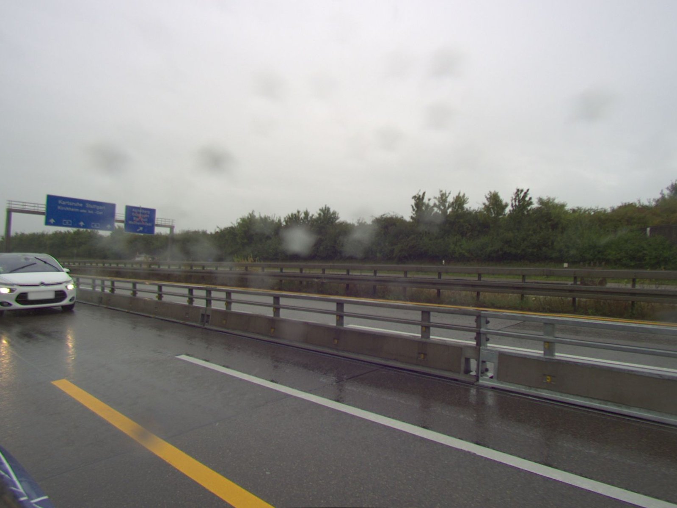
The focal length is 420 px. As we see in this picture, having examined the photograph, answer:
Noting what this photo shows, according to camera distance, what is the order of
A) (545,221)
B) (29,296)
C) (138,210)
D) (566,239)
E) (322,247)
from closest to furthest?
(29,296)
(566,239)
(545,221)
(322,247)
(138,210)

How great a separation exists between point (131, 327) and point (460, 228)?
118ft

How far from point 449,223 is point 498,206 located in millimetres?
5798

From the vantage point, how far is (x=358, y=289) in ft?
52.0

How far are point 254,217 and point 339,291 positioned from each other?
163 ft

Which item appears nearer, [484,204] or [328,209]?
[484,204]

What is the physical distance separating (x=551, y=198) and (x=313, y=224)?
29.0m

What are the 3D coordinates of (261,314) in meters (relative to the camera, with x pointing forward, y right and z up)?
(10.90, -1.97, -1.53)

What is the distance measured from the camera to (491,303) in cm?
1240

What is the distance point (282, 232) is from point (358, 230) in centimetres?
1375

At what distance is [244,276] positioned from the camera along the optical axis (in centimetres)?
2040

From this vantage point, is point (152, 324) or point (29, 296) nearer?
point (152, 324)

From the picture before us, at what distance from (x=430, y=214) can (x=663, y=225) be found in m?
20.1

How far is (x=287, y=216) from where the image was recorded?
59.6 meters

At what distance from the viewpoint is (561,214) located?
35.5m

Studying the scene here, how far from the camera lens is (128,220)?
67.7 metres

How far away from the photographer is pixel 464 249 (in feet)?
130

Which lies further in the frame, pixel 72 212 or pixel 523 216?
pixel 72 212

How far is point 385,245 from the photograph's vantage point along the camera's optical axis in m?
45.5

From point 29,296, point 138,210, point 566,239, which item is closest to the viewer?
point 29,296

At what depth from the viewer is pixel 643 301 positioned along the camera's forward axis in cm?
984

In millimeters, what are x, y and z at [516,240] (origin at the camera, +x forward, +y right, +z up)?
(36492, 15388, 1152)

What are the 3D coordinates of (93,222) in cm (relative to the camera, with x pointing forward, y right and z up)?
(6352, -3685, 465)
